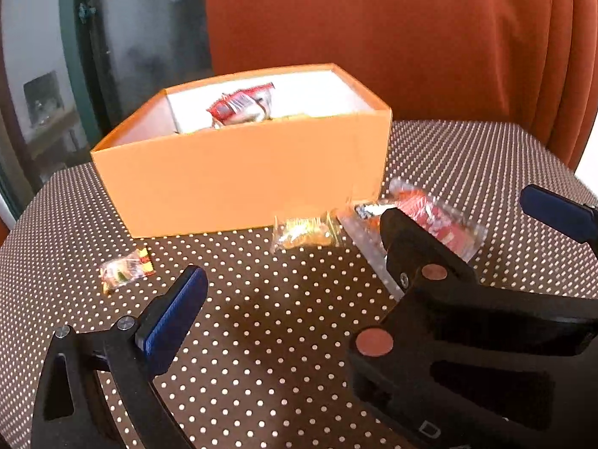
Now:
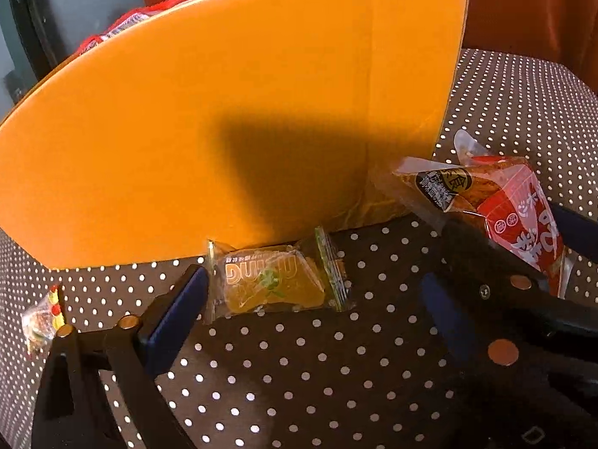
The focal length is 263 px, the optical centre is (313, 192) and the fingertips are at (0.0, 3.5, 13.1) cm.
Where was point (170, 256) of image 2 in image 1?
[246, 226]
